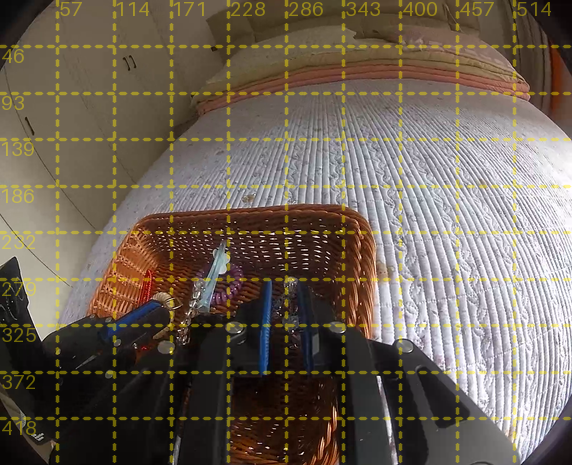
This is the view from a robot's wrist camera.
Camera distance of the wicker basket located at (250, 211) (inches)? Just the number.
7.6

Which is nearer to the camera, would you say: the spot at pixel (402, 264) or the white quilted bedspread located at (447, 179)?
spot at pixel (402, 264)

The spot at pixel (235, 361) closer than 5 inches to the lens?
yes

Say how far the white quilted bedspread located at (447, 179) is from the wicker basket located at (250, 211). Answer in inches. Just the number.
10.5

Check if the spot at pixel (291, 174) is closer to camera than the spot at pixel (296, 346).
no

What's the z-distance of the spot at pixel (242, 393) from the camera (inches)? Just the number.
5.6

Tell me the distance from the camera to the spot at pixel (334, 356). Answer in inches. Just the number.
2.8

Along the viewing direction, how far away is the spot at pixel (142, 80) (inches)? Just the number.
41.2

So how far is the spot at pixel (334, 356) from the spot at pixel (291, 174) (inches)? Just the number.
11.5

